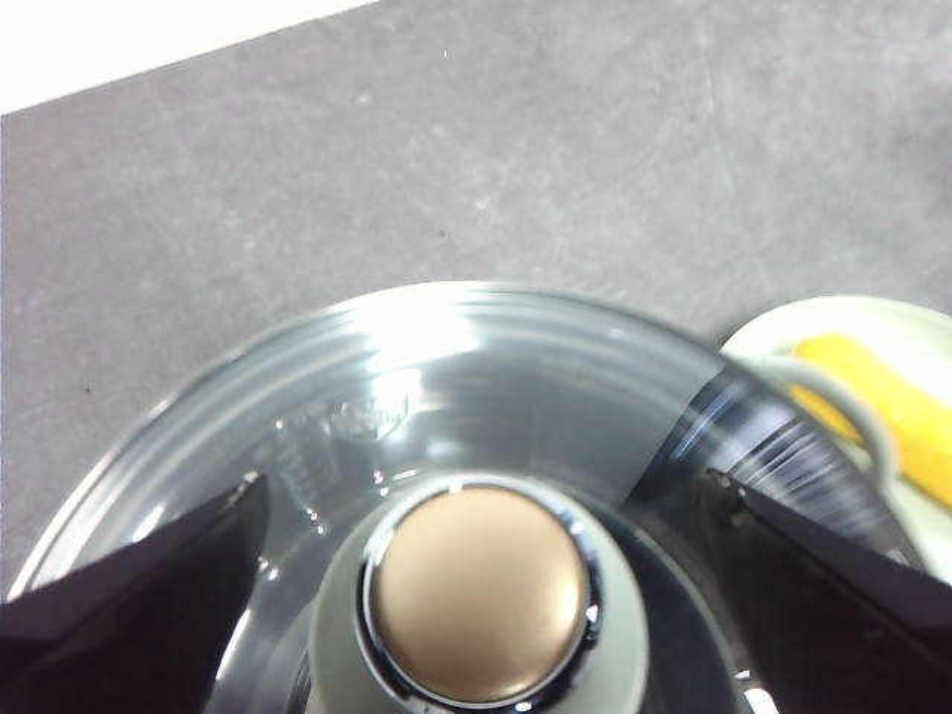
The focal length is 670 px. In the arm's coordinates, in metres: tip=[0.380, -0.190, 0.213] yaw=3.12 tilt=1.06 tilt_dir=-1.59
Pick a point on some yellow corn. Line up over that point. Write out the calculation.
Yellow corn: at (917, 420)
Going straight down, the gripper lands at: (486, 496)
Offset right in the picture ≈ 0.204 m
Offset up in the picture ≈ 0.119 m
Picture right, in the arm's axes = (cos(yaw), sin(yaw)) = (cos(3.12), sin(3.12)) = (-1.000, 0.022)
Picture up, in the arm's axes = (-sin(yaw), cos(yaw)) = (-0.022, -1.000)
Move = offset right × picture right + offset up × picture up = 0.204 × (-1.000, 0.022) + 0.119 × (-0.022, -1.000) = (-0.207, -0.115) m
Target = tip + move = (0.380, -0.190) + (-0.207, -0.115) = (0.173, -0.305) m
Distance to move = √((-0.207)² + (-0.115)²) = 0.237 m
Already lined up (within 0.02 m)? 0.237 ≥ 0.02, so no
